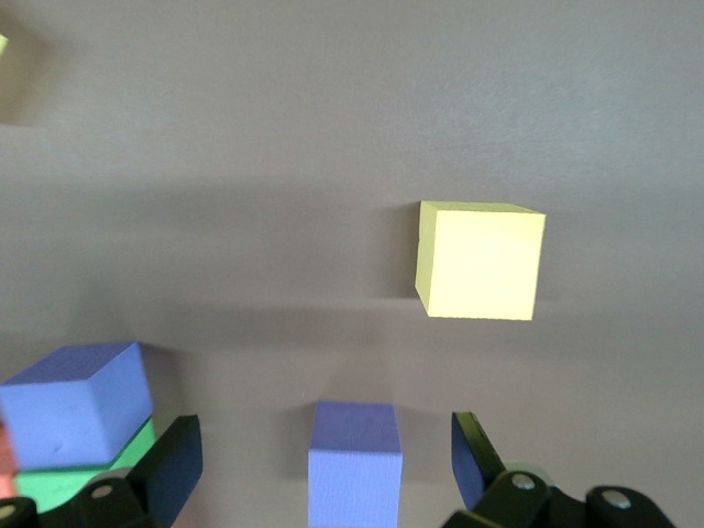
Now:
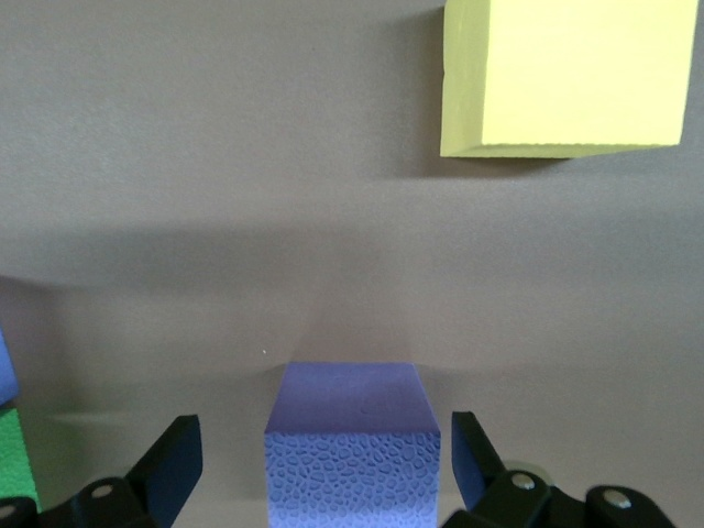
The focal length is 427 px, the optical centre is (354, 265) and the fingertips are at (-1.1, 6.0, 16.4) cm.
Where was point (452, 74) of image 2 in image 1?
[421, 250]
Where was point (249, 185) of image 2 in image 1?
[296, 294]
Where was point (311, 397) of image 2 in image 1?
[332, 430]
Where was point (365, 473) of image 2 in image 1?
[362, 481]
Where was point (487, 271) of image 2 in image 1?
[439, 350]
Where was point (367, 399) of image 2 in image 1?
[364, 430]
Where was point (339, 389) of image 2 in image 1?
[348, 422]
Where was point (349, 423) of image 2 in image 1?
[354, 450]
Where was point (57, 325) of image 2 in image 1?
[178, 373]
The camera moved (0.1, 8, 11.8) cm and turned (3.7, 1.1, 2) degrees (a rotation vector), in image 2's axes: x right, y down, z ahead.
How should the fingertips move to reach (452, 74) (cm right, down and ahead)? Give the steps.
Same point in image 1: (421, 250)
Lens distortion: small
Without the rotation = (421, 250) rotated by (-3.7, -1.1, -2) degrees = (413, 275)
Disparity in y = 275 - 74 = 201 px
Pixels from centre = 275 - 265 = 10 px
Depth = (focal length × move down - pixels from centre × move ahead) / disparity = (427 × 8 - 10 × 11.8) / 201 = (3416 - 118) / 201 = 3298 / 201 = 16.4 cm
Right of the camera = (x - centre x) × depth / focal length = (452 - 354) × 16.4 / 427 = 3.8 cm
Down from the camera = (y - centre y) × depth / focal length = (74 - 265) × 16.4 / 427 = -7.3 cm
Offset = (right, down, depth) - fingertips = (3.8, -7.3, 16.4) - (-1.1, 6.0, 16.4) = (4.9, -13.3, 0.0) cm
Would closing now pinch that exact spot? no
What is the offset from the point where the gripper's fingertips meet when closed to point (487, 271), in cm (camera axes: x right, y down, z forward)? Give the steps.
Same point in image 1: (439, 350)
Lens distortion: small
Without the rotation = (439, 350) rotated by (-3.7, -1.1, -2) degrees = (435, 376)
Disparity in y = 376 - 271 = 105 px
Pixels from centre = 376 - 265 = 111 px
Depth = (focal length × move down - pixels from centre × move ahead) / disparity = (427 × 8 - 111 × 11.8) / 105 = (3416 - 1309.8) / 105 = 2106.2 / 105 = 20.1 cm
Right of the camera = (x - centre x) × depth / focal length = (487 - 354) × 20.1 / 427 = 6.3 cm
Down from the camera = (y - centre y) × depth / focal length = (271 - 265) × 20.1 / 427 = 0.3 cm
Offset = (right, down, depth) - fingertips = (6.3, 0.3, 20.1) - (-1.1, 6.0, 16.4) = (7.4, -5.7, 3.7) cm
Would closing now pinch that exact spot? no
